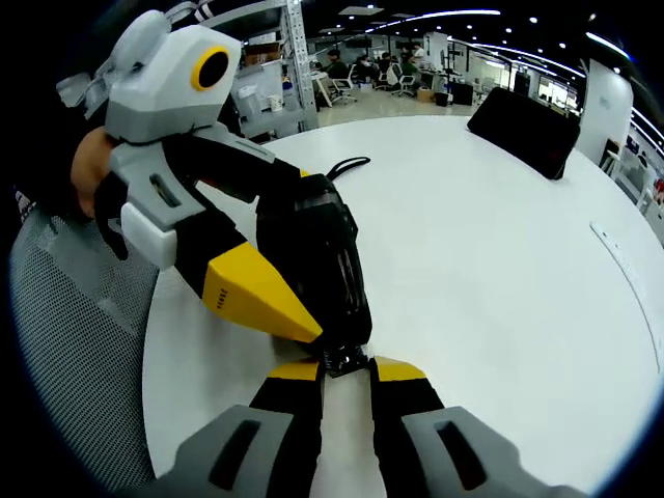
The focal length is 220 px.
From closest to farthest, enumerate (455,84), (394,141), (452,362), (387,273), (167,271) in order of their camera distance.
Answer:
(452,362) < (387,273) < (167,271) < (394,141) < (455,84)

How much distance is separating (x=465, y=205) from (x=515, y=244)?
6.8 centimetres

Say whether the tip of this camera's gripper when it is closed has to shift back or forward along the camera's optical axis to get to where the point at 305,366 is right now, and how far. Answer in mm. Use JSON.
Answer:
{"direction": "back", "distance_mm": 33}

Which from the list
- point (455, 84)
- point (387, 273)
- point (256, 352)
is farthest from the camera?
point (455, 84)

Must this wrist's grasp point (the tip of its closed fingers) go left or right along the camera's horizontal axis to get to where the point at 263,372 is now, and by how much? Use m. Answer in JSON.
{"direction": "left", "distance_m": 0.056}

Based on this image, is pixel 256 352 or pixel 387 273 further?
pixel 387 273

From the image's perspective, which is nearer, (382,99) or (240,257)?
(240,257)

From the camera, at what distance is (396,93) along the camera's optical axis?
3711mm

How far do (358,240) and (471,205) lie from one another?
0.13 m

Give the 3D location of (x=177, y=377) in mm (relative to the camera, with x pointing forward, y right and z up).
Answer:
(123, -134, -101)

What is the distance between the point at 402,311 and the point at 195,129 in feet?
0.61

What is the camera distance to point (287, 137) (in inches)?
16.15

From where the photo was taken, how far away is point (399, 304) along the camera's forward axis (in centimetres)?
14.7

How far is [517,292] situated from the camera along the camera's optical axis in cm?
13.3

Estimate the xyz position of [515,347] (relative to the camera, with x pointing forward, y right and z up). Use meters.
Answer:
(0.108, 0.122, -0.064)

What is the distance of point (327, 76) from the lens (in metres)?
3.13

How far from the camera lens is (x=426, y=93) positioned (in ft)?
10.49

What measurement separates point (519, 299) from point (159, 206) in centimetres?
22.7

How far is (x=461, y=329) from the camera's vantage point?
12.6 centimetres

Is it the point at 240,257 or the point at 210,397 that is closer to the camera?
the point at 240,257

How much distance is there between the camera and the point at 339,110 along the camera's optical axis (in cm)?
318.2

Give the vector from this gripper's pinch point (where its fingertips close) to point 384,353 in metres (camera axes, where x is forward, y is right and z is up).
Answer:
(0.001, 0.024, 0.000)

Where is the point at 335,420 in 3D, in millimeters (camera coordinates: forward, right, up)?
(102, -3, -97)

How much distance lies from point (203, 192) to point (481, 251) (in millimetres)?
403

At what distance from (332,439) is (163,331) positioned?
18.0 cm

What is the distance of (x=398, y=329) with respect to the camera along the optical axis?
0.14 metres

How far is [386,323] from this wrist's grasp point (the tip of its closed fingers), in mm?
34
